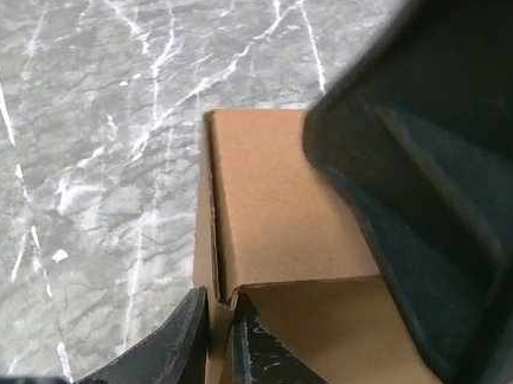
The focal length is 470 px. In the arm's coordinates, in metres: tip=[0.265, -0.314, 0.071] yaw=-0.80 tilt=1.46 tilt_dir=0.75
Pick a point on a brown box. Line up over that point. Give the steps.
Brown box: pixel (280, 238)
Going straight down, the gripper lands at: (221, 302)
Gap right in the picture ≈ 0.009 m
Gap up in the picture ≈ -0.005 m (measured in the arm's xy plane; from this camera angle, the point appears above the landing spot)
Picture right, in the arm's axes = (cos(yaw), sin(yaw)) = (cos(-0.80), sin(-0.80)) = (0.697, -0.717)
Picture up, in the arm's axes = (-sin(yaw), cos(yaw)) = (0.717, 0.697)
Move = gap right × picture right + gap up × picture up = 0.009 × (0.697, -0.717) + (-0.005) × (0.717, 0.697) = (0.003, -0.010) m
Target = tip + move = (0.265, -0.314) + (0.003, -0.010) = (0.268, -0.324) m
Distance to move = √(0.003² + (-0.010)²) = 0.010 m
Lined up already (within 0.02 m)? 0.010 < 0.02, so yes
